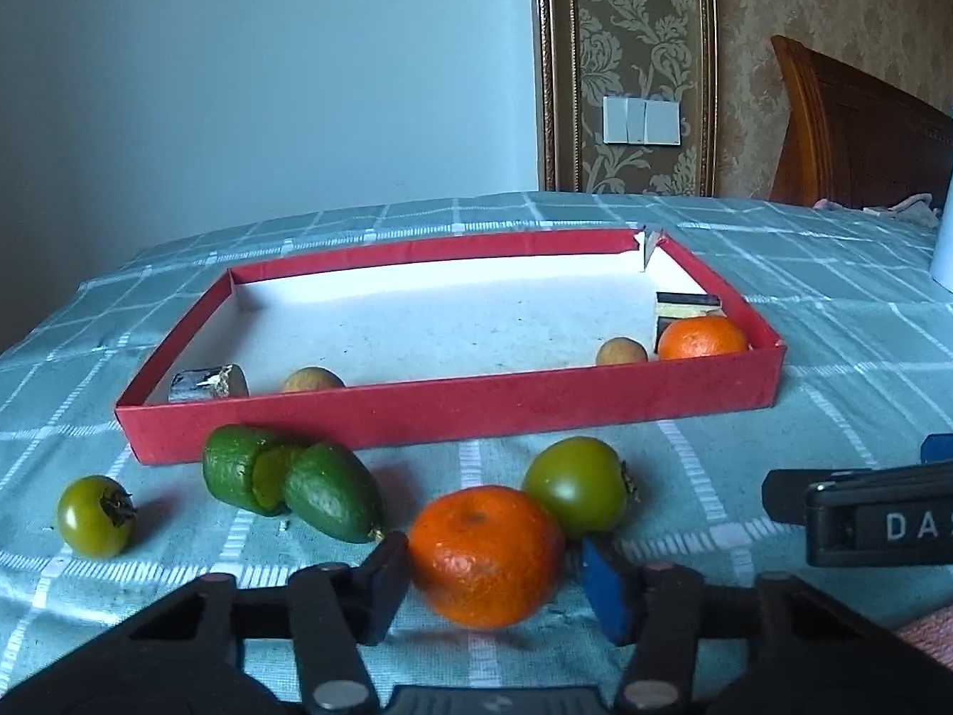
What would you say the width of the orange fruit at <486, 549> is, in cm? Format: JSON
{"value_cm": 4.1}
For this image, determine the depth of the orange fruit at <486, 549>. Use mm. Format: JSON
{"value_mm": 137}
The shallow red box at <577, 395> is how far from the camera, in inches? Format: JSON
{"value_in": 8.4}
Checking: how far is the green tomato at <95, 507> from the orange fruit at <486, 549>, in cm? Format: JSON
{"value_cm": 14.8}
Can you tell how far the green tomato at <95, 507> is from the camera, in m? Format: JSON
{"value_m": 0.154}
